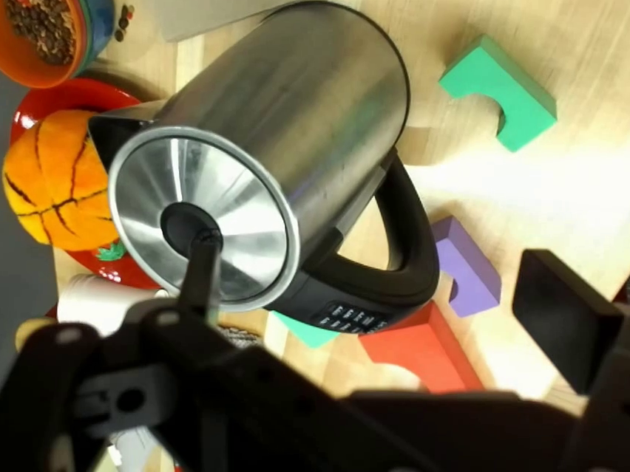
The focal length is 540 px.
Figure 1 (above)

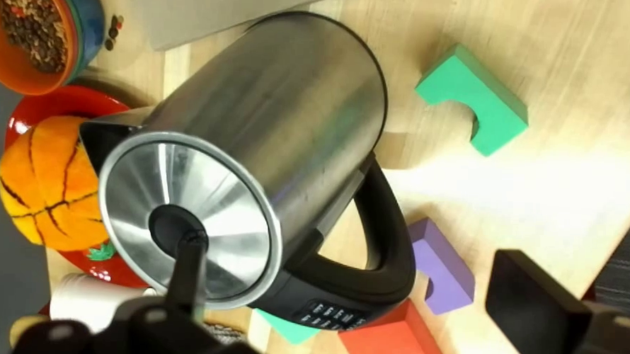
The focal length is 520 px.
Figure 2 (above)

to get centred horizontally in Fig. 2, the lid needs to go right.
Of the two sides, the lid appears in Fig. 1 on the left.
